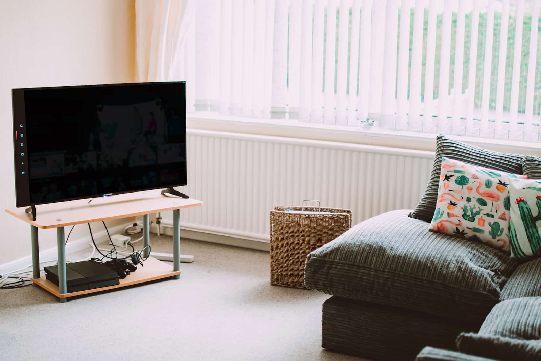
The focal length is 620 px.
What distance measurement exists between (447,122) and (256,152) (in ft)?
3.81

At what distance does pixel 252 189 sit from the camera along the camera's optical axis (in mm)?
3969

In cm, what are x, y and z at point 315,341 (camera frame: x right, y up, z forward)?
(20, -72, 278)

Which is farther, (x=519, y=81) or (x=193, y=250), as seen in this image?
(x=193, y=250)

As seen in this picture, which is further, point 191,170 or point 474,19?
point 191,170

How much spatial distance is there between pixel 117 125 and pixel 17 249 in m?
0.97

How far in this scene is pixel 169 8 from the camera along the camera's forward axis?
155 inches

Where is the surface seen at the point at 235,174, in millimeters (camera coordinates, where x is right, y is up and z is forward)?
(-222, 37, 3982)

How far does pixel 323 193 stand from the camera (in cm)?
377

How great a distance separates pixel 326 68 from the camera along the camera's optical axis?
376 cm

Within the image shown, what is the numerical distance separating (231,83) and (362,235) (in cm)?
171

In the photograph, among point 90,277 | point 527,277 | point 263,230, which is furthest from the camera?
point 263,230

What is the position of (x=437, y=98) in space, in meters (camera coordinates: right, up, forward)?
(0.96, 0.47, 3.57)

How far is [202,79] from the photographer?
4082 millimetres

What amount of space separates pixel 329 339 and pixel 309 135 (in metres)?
1.52

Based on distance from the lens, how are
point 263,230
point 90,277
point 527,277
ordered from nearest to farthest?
point 527,277, point 90,277, point 263,230

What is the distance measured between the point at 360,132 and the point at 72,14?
6.11 feet

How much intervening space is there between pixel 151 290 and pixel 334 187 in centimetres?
123

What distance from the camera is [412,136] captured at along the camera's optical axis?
11.8ft

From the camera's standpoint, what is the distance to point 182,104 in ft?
11.3

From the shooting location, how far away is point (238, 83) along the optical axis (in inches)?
158

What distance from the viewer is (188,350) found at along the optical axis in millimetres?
2668
